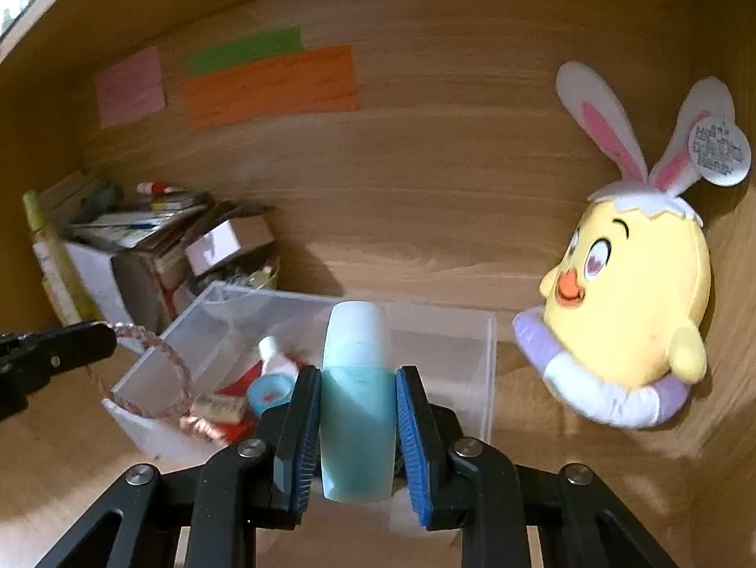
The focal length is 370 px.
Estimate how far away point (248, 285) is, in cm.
37.5
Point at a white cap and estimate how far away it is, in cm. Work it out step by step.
Position in the image: (356, 335)
Edges: (327, 334), (389, 334)
Apparent size = 389 - 327 = 62 px
Actual size ≈ 2.3 cm
Depth = focal length * actual size / apparent size = 370 * 2.3 / 62 = 13.7 cm
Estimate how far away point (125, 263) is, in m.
0.329
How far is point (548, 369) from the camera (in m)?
0.216
